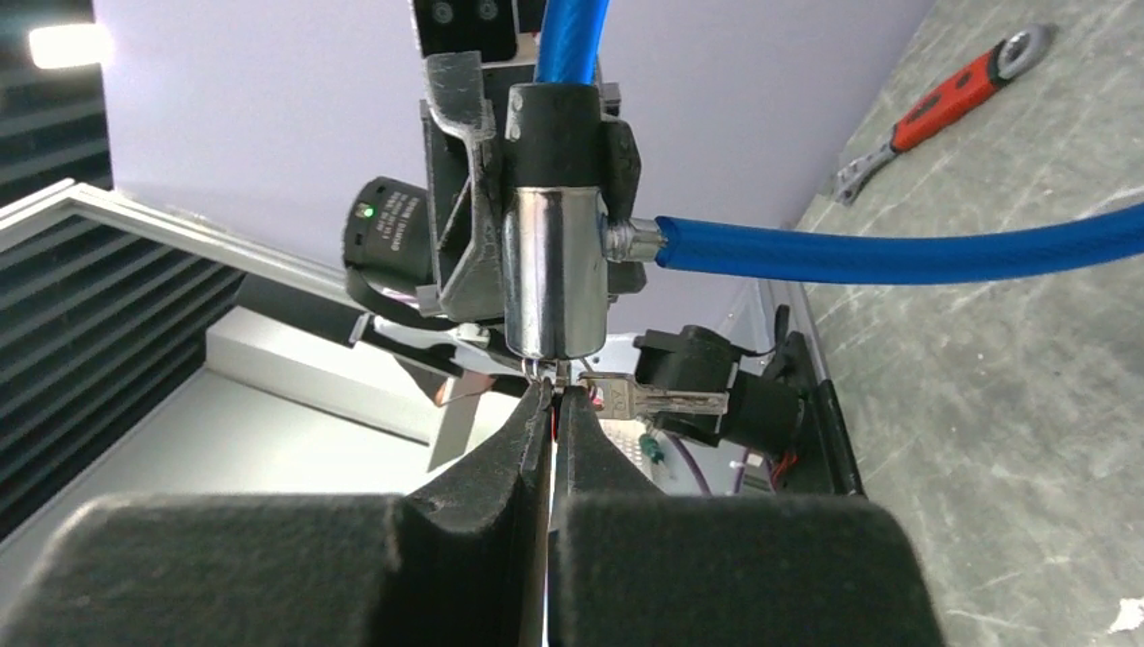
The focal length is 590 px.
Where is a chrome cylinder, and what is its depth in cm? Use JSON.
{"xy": [553, 243], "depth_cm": 12.4}
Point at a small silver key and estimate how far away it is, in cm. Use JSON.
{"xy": [629, 401], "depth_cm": 46.1}
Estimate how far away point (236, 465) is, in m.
3.101
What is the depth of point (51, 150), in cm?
230.1
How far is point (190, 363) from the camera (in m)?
3.372
